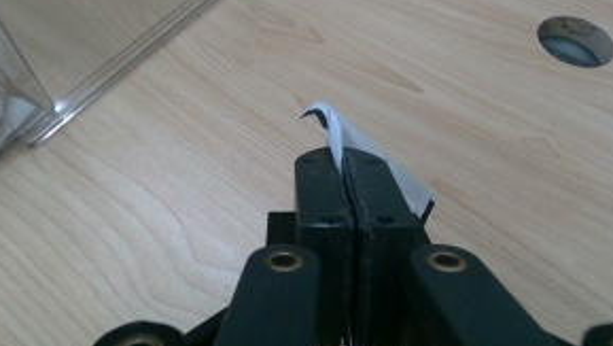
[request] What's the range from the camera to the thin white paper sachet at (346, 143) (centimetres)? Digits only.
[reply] 12
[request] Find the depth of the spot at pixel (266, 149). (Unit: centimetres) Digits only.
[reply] 25
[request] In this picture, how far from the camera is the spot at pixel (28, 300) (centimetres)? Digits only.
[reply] 21
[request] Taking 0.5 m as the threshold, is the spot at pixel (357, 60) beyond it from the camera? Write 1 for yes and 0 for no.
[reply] 0
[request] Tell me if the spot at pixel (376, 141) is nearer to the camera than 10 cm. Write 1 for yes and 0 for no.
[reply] 0
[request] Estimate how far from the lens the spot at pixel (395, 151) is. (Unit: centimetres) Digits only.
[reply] 26
